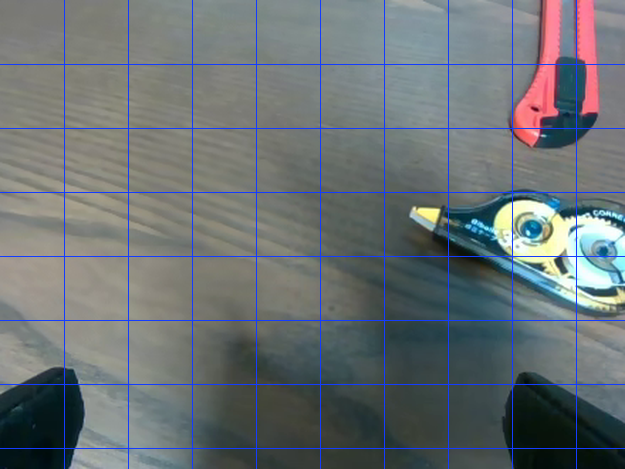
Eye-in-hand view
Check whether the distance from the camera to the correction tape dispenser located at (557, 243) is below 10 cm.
No
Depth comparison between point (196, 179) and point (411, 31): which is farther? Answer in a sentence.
Out of point (196, 179) and point (411, 31), the one further from the camera is point (411, 31).
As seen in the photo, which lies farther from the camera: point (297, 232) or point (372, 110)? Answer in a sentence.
Between point (372, 110) and point (297, 232), the one that lies farther from the camera is point (372, 110).
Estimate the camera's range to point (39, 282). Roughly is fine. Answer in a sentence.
As far as I can tell, point (39, 282) is 22 cm from the camera.
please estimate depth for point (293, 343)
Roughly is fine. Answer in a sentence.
From the viewpoint of this photo, point (293, 343) is 20 cm away.
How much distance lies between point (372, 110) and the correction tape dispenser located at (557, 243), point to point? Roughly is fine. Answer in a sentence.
The real-world distance between point (372, 110) and the correction tape dispenser located at (557, 243) is approximately 12 cm.
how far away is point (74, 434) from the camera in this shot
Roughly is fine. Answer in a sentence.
As far as I can tell, point (74, 434) is 10 cm from the camera.
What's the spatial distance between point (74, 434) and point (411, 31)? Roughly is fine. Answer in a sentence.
A string stretched from point (74, 434) to point (411, 31) would measure 30 cm.
